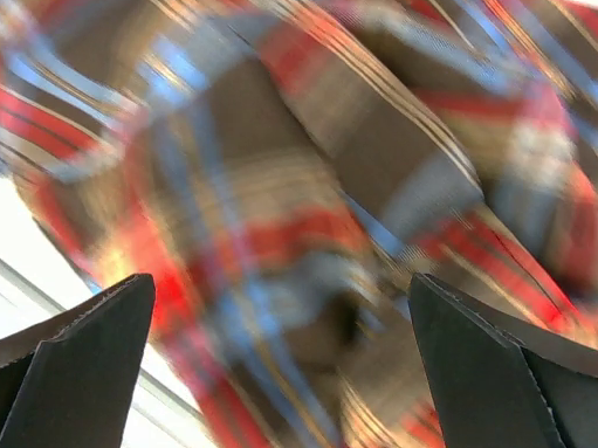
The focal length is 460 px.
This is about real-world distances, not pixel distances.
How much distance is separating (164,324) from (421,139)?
5.02 inches

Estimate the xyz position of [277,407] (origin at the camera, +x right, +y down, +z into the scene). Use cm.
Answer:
(-0.9, 7.9, 19.5)

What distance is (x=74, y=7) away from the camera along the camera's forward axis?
21.1 centimetres

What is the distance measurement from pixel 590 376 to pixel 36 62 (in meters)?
0.233

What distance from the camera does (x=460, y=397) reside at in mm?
111

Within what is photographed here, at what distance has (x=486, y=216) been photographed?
7.46 inches

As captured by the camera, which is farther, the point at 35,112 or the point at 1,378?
the point at 35,112

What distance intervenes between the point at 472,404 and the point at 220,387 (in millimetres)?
108

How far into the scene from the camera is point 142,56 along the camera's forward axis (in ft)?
0.606

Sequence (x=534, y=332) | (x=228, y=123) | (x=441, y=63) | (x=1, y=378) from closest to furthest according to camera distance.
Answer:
(x=1, y=378)
(x=534, y=332)
(x=228, y=123)
(x=441, y=63)

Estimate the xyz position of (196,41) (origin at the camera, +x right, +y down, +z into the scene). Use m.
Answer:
(-0.040, -0.071, 0.176)

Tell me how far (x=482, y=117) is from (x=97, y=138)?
17.4cm

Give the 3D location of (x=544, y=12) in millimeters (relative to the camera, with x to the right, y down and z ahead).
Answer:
(133, -115, 250)

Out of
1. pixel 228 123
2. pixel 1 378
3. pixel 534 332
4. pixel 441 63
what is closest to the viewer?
pixel 1 378

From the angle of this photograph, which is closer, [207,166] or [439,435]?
[207,166]

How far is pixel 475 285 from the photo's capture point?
182 mm

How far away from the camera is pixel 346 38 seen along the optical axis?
18.9 centimetres

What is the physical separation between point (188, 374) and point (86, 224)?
8.3 cm

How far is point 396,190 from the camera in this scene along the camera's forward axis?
0.195 m

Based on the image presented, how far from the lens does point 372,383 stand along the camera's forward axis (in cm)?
20.1

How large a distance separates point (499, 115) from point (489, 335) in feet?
0.445

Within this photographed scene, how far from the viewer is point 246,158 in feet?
0.591

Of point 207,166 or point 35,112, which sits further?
point 35,112
